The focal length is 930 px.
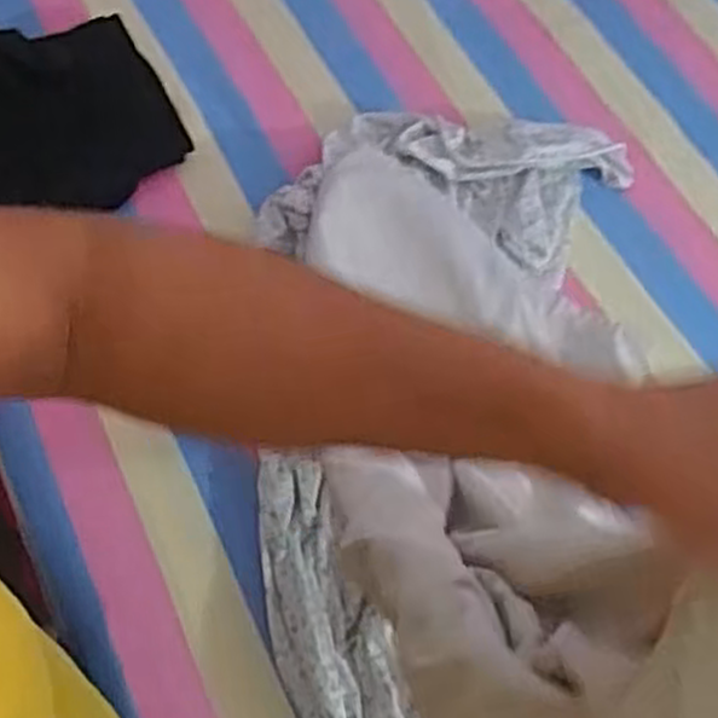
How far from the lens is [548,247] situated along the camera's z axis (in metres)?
0.95

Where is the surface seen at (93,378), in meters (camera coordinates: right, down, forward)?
(-0.102, 0.007, 0.343)

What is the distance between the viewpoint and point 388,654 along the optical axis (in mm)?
736

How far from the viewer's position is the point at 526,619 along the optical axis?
493mm

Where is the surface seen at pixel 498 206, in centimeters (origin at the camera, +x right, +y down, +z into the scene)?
(13.1, -15.9, 98.9)

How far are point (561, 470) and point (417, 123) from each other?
0.68 meters

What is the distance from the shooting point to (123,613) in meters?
0.70

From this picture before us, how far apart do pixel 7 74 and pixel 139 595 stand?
0.52 meters

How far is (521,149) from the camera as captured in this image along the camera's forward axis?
3.169ft

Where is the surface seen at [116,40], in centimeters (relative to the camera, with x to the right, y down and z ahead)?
(-25.9, -34.2, 94.6)

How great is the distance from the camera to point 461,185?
0.97 meters

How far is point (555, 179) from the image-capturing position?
3.305 ft

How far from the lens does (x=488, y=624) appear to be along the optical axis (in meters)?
0.48

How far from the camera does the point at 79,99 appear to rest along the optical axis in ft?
2.93

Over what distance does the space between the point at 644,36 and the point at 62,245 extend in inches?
41.95
